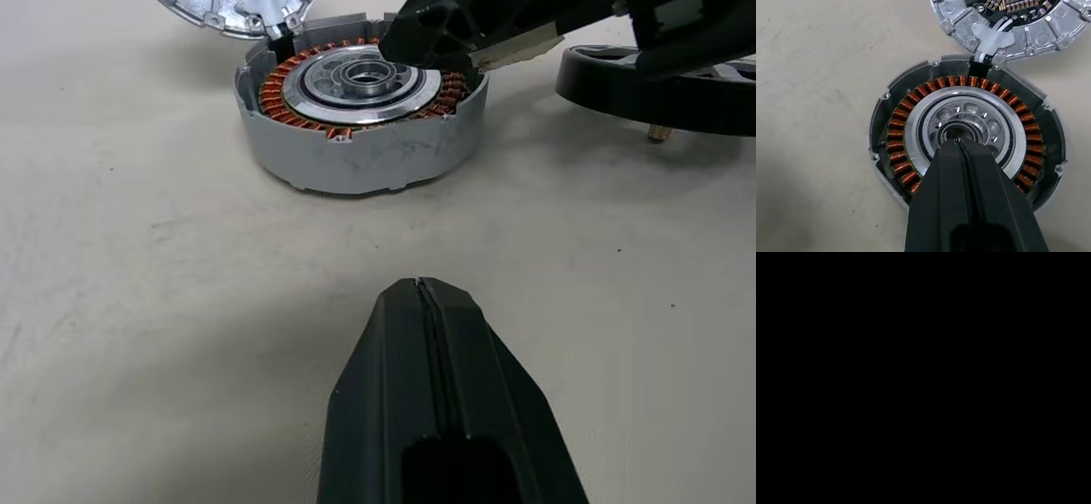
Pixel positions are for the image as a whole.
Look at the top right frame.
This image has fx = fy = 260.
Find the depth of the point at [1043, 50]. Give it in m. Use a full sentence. Measured from the camera, the point at [1043, 50] is 0.139 meters away.
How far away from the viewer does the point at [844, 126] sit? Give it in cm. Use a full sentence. Along the camera's viewing axis, the point at [844, 126] is 15.5 centimeters out.
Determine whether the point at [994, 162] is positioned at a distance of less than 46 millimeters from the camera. no
